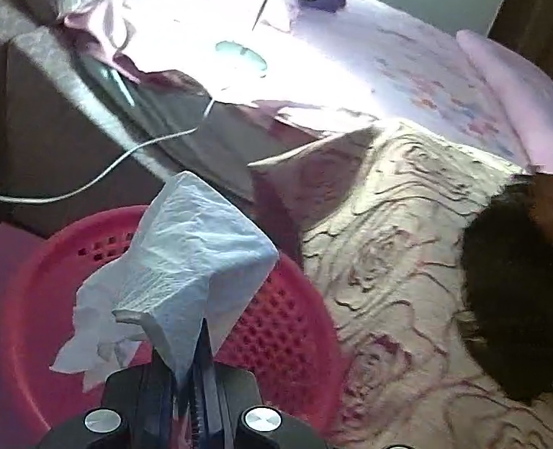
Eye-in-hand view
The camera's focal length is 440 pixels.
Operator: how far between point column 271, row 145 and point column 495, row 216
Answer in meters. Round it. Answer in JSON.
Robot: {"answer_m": 0.64}
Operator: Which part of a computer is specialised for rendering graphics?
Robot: The GPU
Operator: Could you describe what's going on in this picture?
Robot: A dark gripper is holding a crumpled white tissue over a pinkish-red plastic basket with holes in its sides. Behind it is a brightly lit bed with floral bedding, and a cream fabric with swirling rose-like patterns is on the right. A thin white cable runs across the left side.
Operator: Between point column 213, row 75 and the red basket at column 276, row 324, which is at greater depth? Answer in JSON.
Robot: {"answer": "point column 213, row 75"}
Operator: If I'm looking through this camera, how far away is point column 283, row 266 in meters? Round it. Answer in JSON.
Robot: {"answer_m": 0.32}
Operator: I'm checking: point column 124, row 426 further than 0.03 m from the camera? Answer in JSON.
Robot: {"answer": true}
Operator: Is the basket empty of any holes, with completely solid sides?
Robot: No, it has holes.
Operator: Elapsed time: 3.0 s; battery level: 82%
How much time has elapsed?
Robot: 3.0 s
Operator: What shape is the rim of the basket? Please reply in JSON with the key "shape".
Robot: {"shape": "round"}
